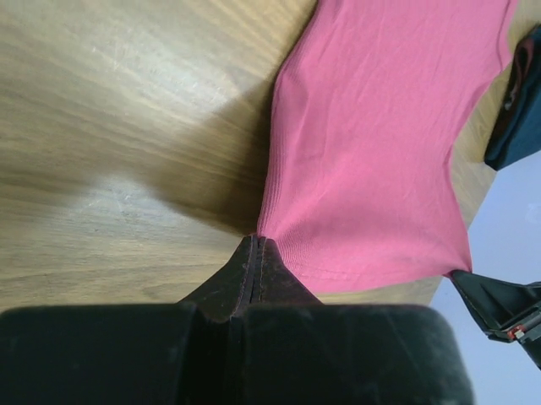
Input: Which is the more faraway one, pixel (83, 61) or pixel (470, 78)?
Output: pixel (470, 78)
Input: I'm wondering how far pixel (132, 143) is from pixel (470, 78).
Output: 40.0 centimeters
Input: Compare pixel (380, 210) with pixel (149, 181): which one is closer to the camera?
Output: pixel (149, 181)
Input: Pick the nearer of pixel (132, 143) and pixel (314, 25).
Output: pixel (132, 143)
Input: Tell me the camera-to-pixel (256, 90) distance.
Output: 19.5 centimeters
